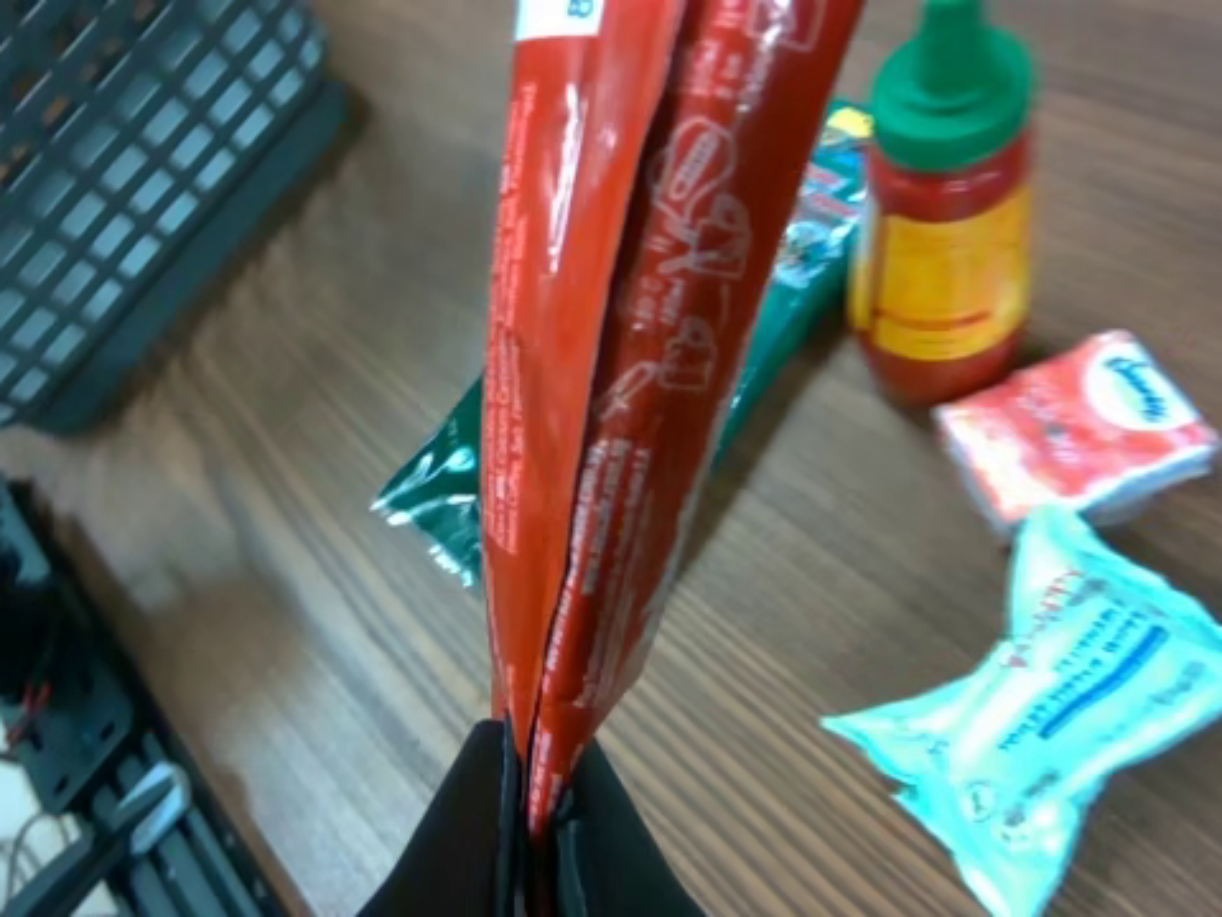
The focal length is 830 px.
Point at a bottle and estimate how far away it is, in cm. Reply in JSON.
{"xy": [940, 258], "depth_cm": 25.5}
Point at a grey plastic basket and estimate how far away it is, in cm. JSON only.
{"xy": [14, 161], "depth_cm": 45.0}
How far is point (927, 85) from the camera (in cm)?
21.2
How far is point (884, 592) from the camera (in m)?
0.32
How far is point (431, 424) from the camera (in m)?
0.44
